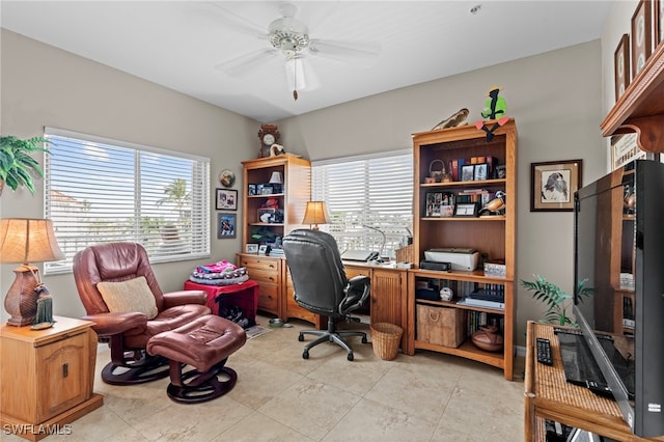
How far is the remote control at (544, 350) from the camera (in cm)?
134.8
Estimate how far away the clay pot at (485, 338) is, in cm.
258.2
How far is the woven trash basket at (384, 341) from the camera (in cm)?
271.5
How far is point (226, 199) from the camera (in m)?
4.105
